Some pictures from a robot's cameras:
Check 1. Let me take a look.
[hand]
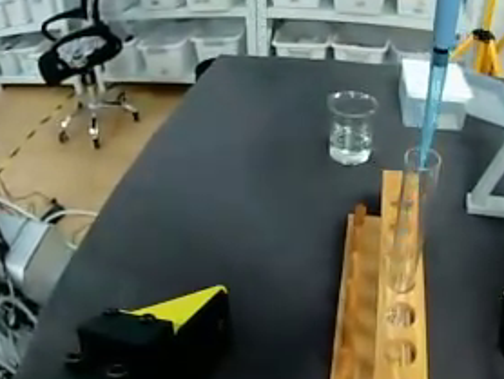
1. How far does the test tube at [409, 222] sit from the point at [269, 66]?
62.1 cm
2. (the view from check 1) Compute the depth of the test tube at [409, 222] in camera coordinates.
21.8 cm
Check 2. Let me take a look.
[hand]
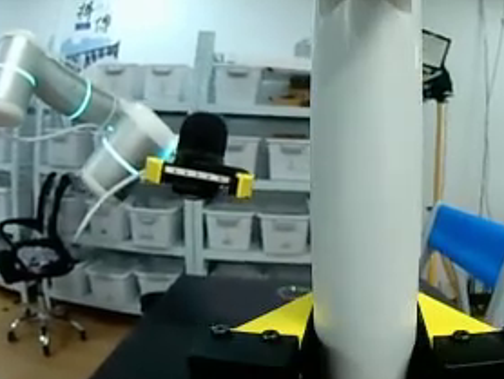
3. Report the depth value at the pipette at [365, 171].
7.2 cm
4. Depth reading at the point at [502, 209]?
248.1 cm
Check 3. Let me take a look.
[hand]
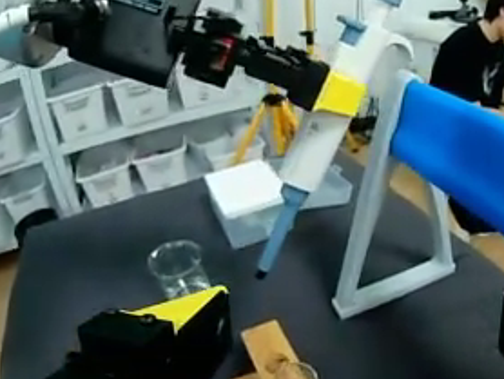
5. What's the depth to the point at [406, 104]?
30.0 cm
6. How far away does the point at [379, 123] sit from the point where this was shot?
32.5 cm
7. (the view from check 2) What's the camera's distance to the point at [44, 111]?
269.9 cm
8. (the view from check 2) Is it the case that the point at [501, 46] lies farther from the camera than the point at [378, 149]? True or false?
true
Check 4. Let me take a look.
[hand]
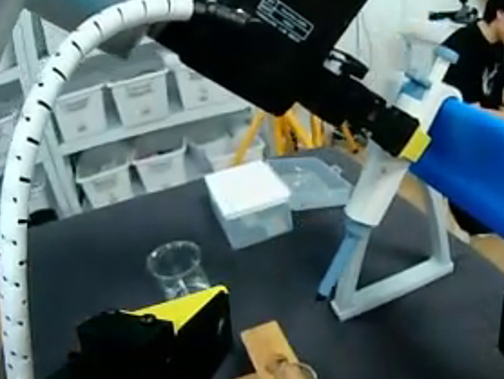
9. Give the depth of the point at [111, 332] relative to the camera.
7.9 cm
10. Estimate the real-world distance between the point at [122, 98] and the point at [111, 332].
176.7 cm
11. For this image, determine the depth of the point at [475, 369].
31.4 cm
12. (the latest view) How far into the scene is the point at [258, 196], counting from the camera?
56.1 cm
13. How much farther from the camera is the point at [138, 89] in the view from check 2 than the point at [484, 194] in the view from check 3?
204.9 cm
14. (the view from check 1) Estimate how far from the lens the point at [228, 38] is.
203.8 cm
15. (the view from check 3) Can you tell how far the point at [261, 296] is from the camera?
47.7 cm
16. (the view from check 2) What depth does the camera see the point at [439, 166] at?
212.7 cm
